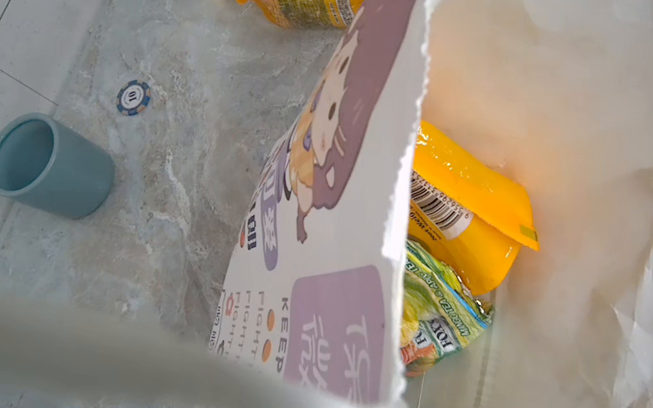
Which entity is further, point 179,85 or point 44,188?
point 179,85

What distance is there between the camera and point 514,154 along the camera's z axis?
262 millimetres

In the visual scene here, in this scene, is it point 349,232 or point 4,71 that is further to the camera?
point 4,71

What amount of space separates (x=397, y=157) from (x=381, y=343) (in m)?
0.03

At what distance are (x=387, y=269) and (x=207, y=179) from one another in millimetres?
383

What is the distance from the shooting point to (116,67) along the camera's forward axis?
52.0cm

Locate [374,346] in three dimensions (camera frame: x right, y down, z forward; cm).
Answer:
(0.9, 2.4, 7.8)

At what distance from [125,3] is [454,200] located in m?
0.50

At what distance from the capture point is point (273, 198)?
15.3 cm

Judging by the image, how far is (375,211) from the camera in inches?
3.47

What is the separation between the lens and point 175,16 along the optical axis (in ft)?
1.71

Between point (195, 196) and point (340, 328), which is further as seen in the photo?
point (195, 196)

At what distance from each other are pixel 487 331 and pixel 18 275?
45.6 centimetres

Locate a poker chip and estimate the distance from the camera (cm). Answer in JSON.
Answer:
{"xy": [134, 98], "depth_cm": 49.8}

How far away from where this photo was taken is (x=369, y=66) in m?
0.11

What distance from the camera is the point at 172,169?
454mm

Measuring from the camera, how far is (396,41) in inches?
3.86

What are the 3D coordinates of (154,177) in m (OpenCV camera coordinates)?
(-0.172, -0.025, 0.457)

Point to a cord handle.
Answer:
(36, 329)
